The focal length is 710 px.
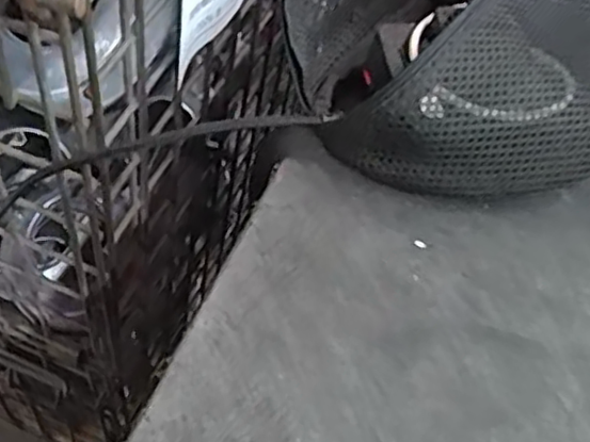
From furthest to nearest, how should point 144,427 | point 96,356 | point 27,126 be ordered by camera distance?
point 96,356 > point 27,126 > point 144,427

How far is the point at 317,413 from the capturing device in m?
0.285

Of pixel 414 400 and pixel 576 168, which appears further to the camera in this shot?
pixel 576 168

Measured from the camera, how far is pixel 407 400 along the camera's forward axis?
0.975 ft

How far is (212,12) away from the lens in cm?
50.4

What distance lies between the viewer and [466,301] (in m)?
0.332

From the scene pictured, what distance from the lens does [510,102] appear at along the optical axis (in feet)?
1.127

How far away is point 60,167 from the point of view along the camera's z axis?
0.403 meters

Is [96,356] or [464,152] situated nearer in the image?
[464,152]

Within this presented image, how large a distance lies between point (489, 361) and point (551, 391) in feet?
0.089

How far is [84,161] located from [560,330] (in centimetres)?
25.2

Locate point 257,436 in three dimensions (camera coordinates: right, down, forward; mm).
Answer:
(-15, 86, 275)

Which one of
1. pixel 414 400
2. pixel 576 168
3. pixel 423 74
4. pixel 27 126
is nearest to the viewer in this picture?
pixel 414 400

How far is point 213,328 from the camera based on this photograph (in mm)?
296

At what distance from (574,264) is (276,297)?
143 millimetres

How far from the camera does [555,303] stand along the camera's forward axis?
33.7cm

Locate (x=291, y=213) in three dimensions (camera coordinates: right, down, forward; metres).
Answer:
(-0.003, -0.003, 0.339)

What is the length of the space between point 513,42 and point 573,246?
0.100m

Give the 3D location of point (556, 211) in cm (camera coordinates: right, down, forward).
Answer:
(12.5, -0.3, 36.7)

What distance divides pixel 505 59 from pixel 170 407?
21.4 centimetres

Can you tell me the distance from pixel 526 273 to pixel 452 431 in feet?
0.295

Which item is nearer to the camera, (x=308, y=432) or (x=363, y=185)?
(x=308, y=432)

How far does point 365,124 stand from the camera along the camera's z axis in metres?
0.340
